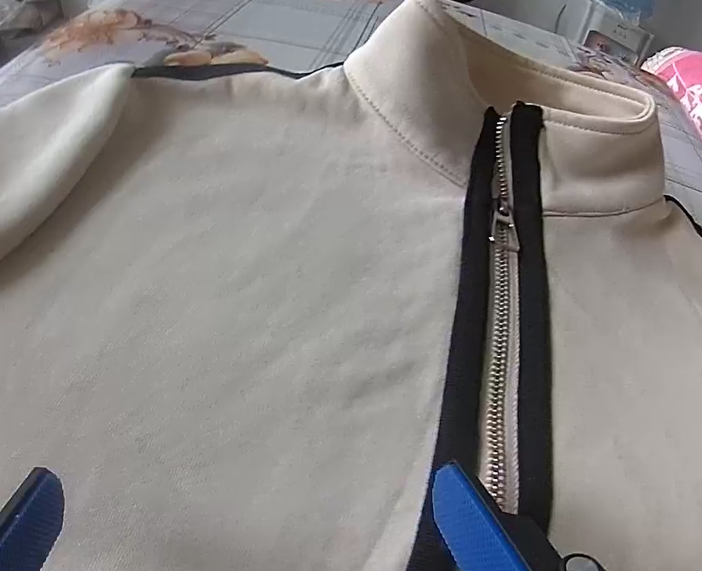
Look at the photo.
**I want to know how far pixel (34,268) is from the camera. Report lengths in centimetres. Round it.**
15 cm

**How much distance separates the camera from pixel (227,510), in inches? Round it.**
5 in

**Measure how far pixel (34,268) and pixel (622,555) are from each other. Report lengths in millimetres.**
231 mm

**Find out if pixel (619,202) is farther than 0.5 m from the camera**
no

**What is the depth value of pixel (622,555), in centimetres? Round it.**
12 cm

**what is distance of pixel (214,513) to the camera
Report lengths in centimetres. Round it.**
11 cm

